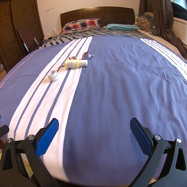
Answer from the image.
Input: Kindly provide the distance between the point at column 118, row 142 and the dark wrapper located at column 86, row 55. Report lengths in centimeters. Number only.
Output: 31.6
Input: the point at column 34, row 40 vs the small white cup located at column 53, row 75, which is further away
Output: point at column 34, row 40
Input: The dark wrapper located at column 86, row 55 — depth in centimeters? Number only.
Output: 32.8
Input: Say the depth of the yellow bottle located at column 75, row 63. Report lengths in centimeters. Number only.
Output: 28.9
